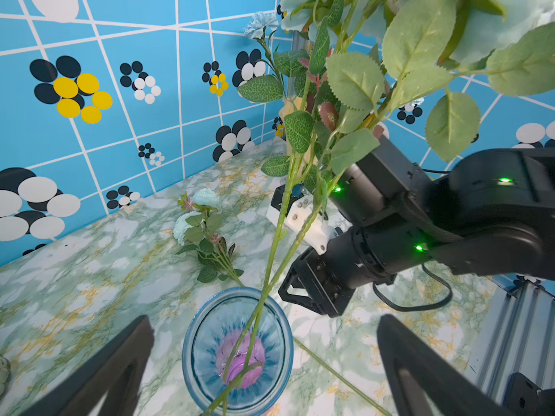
> What is the full left/right, up/down, forward/back move of the jaws toward the green leaf seen at [454, 119], in mm?
About 130 millimeters right, 60 millimeters up and 98 millimeters forward.
> In gripper-forward terms, how far away is the green stem seen at [354, 389] from the tips, in mm?
Something like 139 millimeters.
> side-to-side offset of the green stem seen at [354, 389] from fingertips
Report lengths in mm.
150 millimeters right, roughly.
> Looking at the wrist camera feed, what's the up/down separation between the green stem seen at [354, 389] and the gripper's pointing line, in mm?
About 340 millimeters down.
